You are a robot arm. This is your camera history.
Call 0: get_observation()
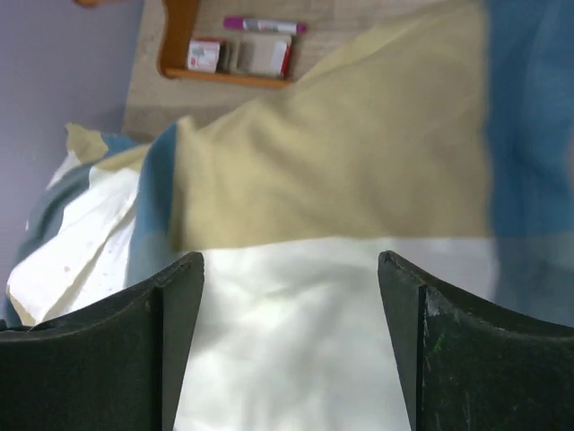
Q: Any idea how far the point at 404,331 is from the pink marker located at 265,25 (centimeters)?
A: 43.3 cm
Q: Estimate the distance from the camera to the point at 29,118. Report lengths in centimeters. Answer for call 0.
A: 58.9 cm
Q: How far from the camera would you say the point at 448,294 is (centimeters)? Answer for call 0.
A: 9.6 cm
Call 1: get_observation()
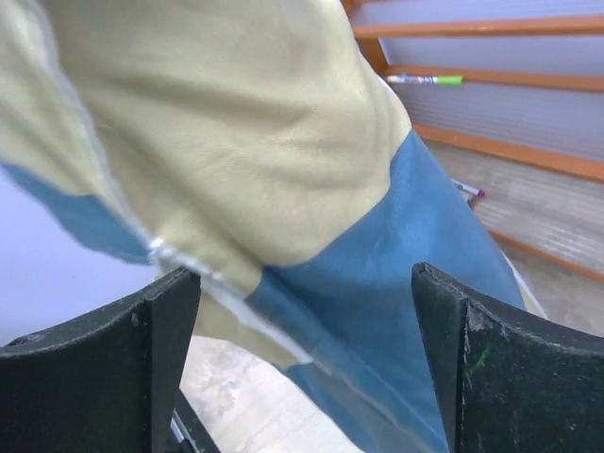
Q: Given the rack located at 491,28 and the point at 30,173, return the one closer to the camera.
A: the point at 30,173
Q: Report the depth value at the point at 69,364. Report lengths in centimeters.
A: 6.6 cm
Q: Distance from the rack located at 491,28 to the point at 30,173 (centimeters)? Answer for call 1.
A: 42.6 cm
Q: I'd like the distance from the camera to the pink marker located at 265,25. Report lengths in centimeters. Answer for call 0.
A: 43.7 cm
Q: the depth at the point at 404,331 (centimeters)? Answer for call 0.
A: 11.4 cm
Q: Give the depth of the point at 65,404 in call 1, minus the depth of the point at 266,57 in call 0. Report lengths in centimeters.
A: -36.8 cm
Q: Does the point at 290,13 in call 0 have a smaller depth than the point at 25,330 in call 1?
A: yes
